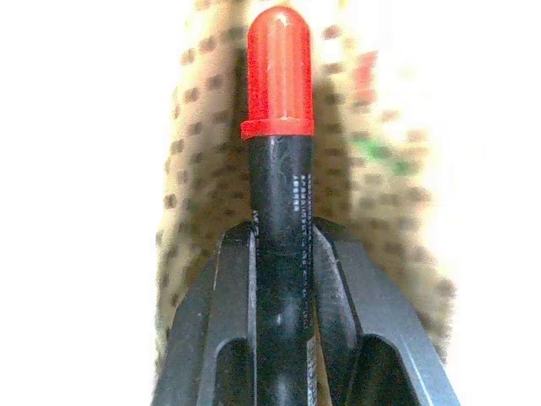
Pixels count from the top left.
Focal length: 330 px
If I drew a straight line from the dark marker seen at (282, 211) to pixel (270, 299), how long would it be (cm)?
2cm

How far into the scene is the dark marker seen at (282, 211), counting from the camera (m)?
0.08m

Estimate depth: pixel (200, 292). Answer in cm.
7cm

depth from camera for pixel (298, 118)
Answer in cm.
8cm

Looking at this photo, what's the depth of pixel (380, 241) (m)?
0.09m

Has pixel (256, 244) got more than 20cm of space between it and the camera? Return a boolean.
false

